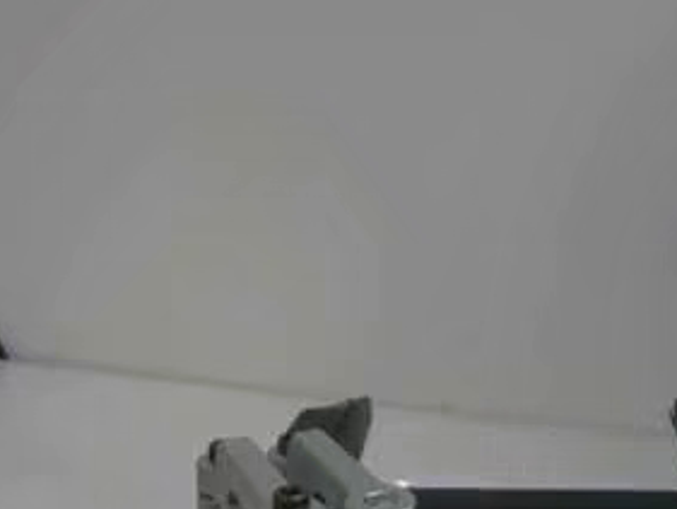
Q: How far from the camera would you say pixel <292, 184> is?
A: approximately 60 centimetres
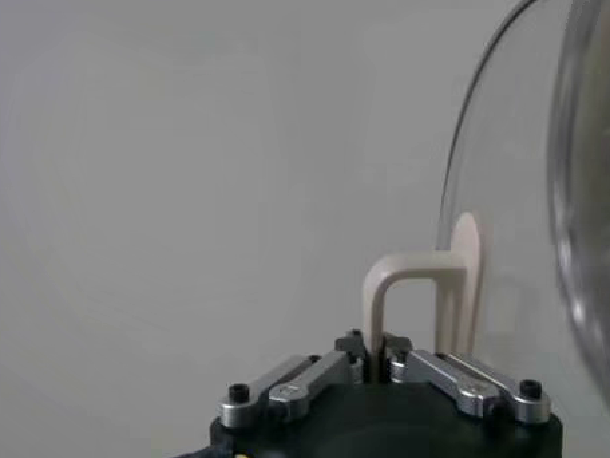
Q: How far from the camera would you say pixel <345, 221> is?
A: approximately 56 centimetres
